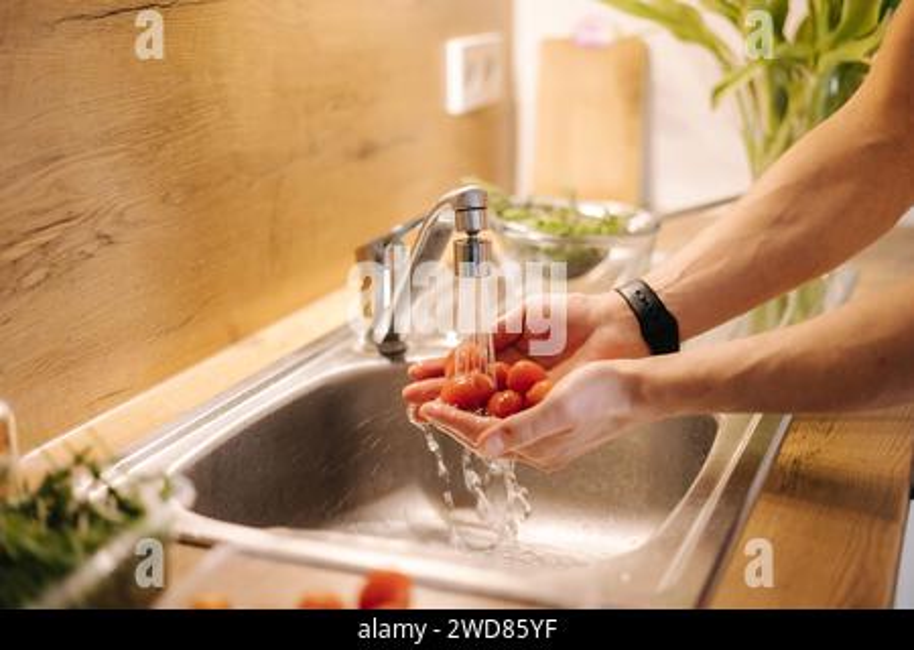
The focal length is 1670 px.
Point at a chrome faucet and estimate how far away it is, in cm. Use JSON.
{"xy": [423, 250], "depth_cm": 147.0}
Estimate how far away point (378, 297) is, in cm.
150.7
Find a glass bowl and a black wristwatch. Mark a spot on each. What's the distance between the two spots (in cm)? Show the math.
Glass bowl: at (579, 246), depth ≈ 169.4 cm
Black wristwatch: at (650, 317), depth ≈ 142.1 cm
Offset across the image ≈ 8.4 cm
Depth offset = 169.4 - 142.1 = 27.3 cm
Total distance = √(offset across the image² + depth offset²) = √(8.4² + 27.3²) = 28.6 cm
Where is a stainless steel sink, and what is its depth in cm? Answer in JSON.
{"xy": [393, 514], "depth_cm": 150.0}
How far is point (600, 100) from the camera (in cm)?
199.0
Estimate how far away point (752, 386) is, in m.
1.229
